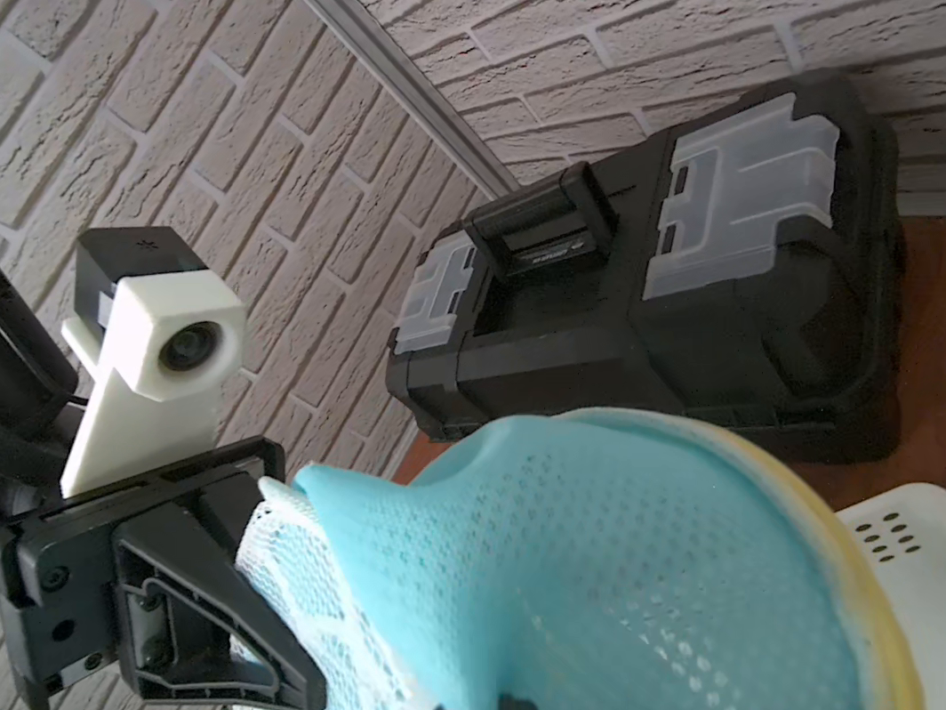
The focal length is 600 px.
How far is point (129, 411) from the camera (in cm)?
20.0
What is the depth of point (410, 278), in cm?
86.0
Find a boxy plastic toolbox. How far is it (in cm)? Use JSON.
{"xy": [680, 278], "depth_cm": 36.8}
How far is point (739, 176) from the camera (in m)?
0.37
